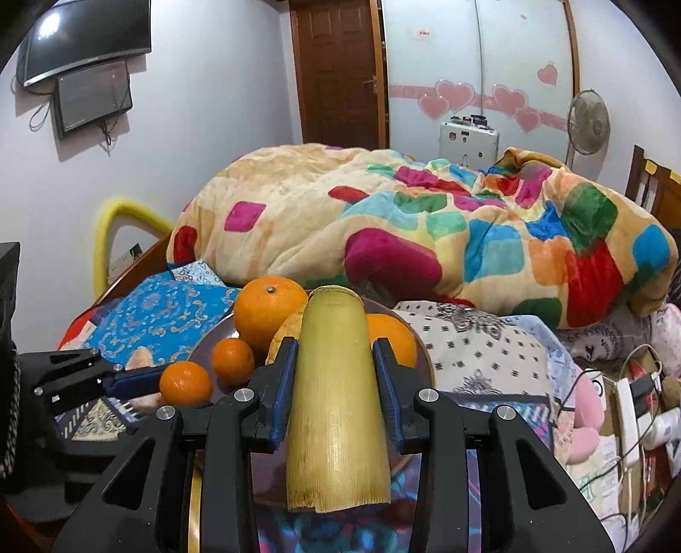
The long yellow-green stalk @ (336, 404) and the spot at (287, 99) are 284.0 centimeters apart.
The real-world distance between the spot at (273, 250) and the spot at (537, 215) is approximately 63.2 centimeters.
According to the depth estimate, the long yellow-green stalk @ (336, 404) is 8.3 centimeters from the camera.
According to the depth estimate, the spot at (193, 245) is 60.6 centimeters from the camera.
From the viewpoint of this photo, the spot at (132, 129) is 84.9 centimeters away.
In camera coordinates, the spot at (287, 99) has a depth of 216.3 centimeters.
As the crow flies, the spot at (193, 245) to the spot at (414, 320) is 58.6 centimeters.
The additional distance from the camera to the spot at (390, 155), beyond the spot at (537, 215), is 34.4 centimeters.
